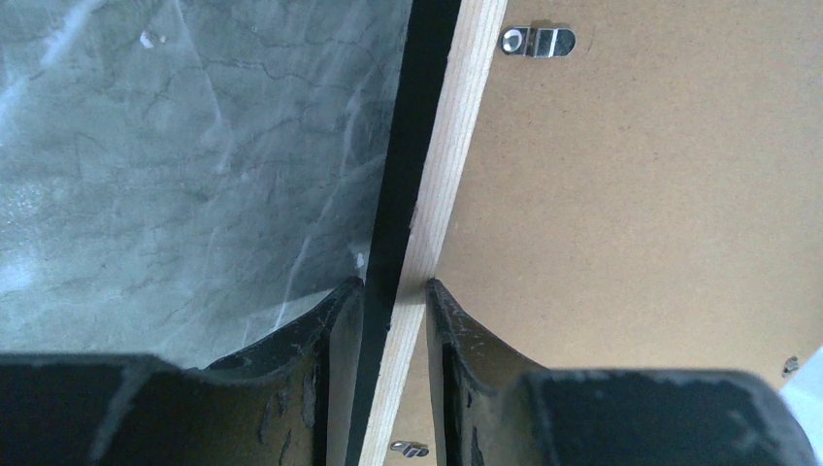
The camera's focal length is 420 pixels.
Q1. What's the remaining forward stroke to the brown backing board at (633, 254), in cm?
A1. Around 4cm

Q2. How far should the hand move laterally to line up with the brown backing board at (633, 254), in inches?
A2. 4in to the right

